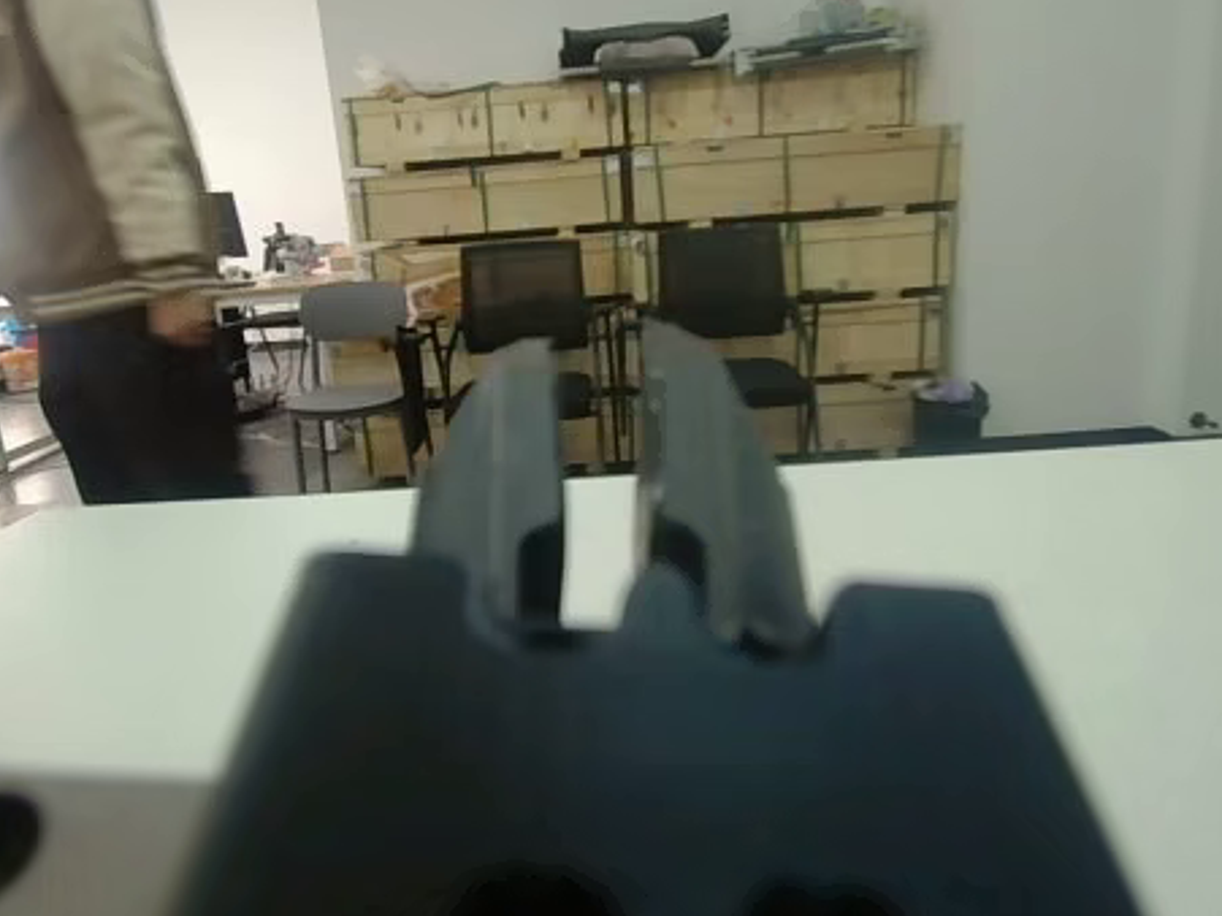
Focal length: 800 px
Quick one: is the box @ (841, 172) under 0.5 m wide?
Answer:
yes
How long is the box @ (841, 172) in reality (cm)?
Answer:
~47.9 cm
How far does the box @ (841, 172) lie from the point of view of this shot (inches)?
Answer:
~107.1 in
